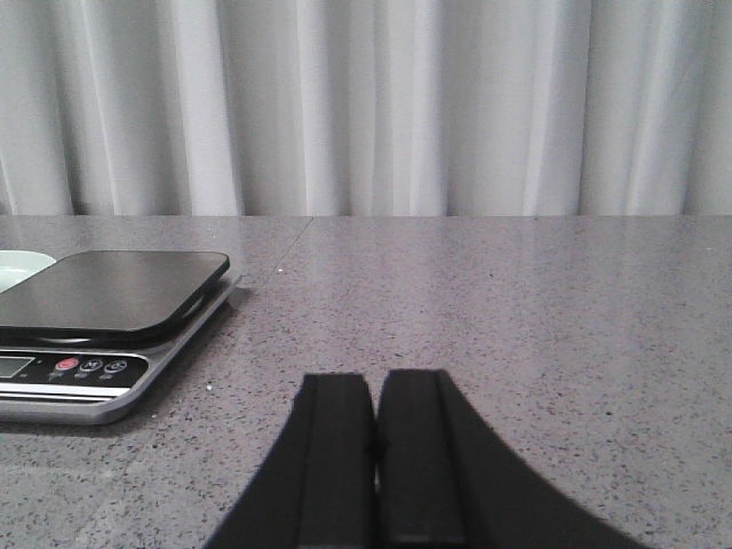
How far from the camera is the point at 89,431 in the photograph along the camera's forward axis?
0.987 ft

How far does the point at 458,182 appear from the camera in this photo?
2.386 ft

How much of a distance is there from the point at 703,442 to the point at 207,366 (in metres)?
0.283

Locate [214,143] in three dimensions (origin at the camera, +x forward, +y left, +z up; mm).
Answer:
(716, 188, 149)

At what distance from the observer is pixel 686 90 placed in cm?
64.5

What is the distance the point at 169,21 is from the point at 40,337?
49.2 centimetres

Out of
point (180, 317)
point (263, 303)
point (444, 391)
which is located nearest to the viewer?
point (444, 391)

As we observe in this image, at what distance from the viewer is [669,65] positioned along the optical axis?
0.630 m

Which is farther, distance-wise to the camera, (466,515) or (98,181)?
(98,181)

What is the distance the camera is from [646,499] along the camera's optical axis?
25.3cm

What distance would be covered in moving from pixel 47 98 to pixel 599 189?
2.330ft

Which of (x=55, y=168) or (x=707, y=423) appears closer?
(x=707, y=423)

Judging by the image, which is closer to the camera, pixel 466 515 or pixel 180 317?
pixel 466 515

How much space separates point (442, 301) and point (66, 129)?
1.913ft

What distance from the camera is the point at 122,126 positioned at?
71.8cm

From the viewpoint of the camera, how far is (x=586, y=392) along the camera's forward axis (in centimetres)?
33.1

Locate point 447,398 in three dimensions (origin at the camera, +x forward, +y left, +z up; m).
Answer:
(0.096, -0.015, -0.023)

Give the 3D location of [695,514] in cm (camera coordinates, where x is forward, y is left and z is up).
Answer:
(24.4, -14.4, -10.9)

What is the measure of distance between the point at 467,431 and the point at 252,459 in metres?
0.220

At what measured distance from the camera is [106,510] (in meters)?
0.250

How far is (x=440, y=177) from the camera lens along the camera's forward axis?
71.3 centimetres

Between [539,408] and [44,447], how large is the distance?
26.3 centimetres

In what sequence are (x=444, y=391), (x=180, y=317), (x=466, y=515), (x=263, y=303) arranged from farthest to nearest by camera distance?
1. (x=263, y=303)
2. (x=180, y=317)
3. (x=444, y=391)
4. (x=466, y=515)
